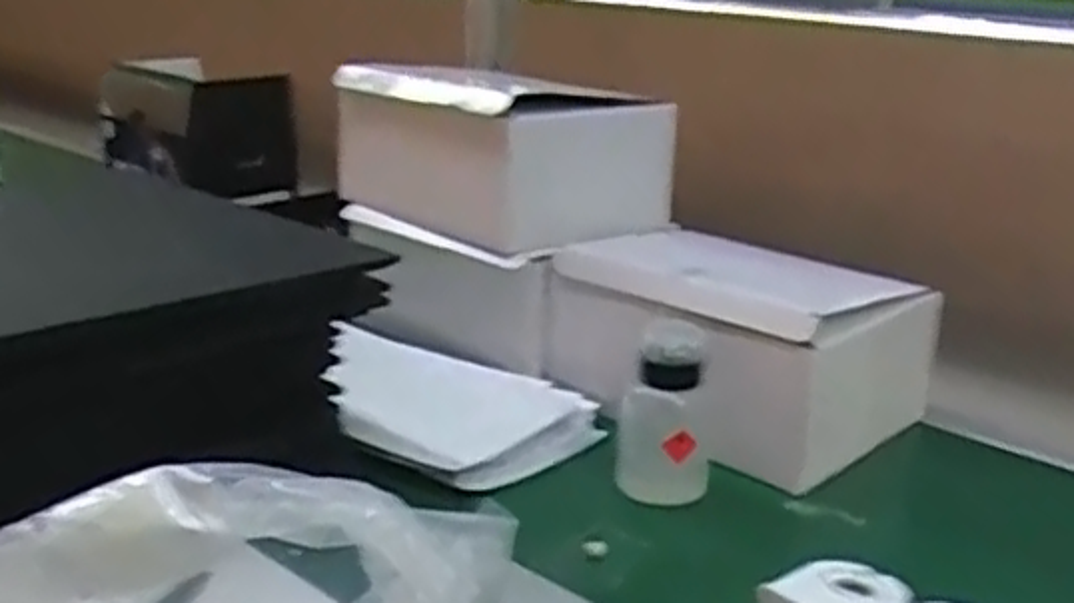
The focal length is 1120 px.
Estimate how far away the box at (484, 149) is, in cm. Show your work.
Edge pixels: (337, 142), (672, 185)
Real size ≈ 30.4 cm
Apparent size = √((672 − 337)² + (185 − 142)²) = 338 px
Distance = focal length × real size ÷ apparent size = 1120 × 30.4 ÷ 338 = 100.7 cm
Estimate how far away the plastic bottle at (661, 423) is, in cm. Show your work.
Edge pixels: (661, 318), (661, 506)
Real size ≈ 13.1 cm
Apparent size = 506 − 318 = 188 px
Distance = focal length × real size ÷ apparent size = 1120 × 13.1 ÷ 188 = 78.0 cm
